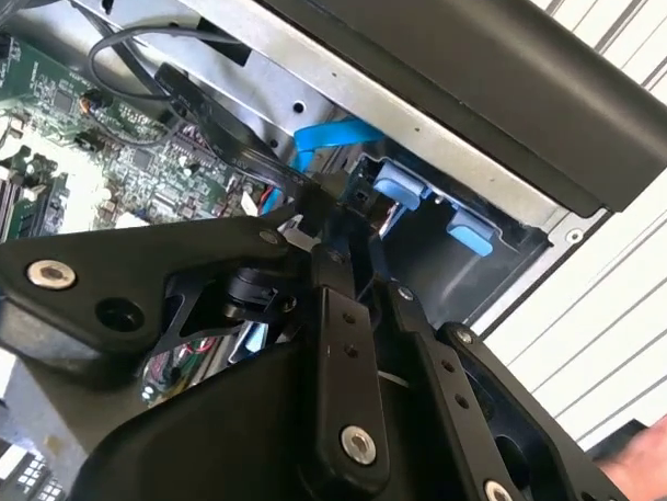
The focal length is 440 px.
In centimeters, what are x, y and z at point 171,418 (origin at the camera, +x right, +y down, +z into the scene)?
(-2.4, 2.5, 6.3)

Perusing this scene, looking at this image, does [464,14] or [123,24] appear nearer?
[464,14]

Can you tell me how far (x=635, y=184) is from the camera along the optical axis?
0.127 meters

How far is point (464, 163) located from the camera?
0.130m

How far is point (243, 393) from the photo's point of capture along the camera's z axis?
7.4 centimetres

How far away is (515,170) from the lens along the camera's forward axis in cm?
12.9

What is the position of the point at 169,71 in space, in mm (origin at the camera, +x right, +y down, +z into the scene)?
(-60, -65, 156)

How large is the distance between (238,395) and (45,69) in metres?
0.300

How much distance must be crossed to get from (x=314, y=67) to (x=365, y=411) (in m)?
0.092

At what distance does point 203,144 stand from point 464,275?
7.43 inches

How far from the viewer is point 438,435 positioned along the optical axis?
0.255 feet

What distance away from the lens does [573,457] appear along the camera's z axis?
8.9cm

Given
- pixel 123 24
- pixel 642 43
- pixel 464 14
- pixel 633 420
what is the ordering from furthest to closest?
1. pixel 633 420
2. pixel 642 43
3. pixel 123 24
4. pixel 464 14

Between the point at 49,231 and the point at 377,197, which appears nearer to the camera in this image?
the point at 377,197

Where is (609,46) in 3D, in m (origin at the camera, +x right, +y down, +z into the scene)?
(0.161, -0.119, 0.252)

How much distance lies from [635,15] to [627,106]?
177 mm

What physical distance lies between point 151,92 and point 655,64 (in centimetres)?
30.9

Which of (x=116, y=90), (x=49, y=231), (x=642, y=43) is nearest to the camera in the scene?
(x=642, y=43)

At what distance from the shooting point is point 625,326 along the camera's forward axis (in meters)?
0.342

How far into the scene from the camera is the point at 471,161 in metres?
0.129

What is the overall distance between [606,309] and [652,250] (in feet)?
0.182

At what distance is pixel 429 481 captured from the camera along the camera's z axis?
2.91 inches

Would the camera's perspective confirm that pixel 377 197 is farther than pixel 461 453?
Yes
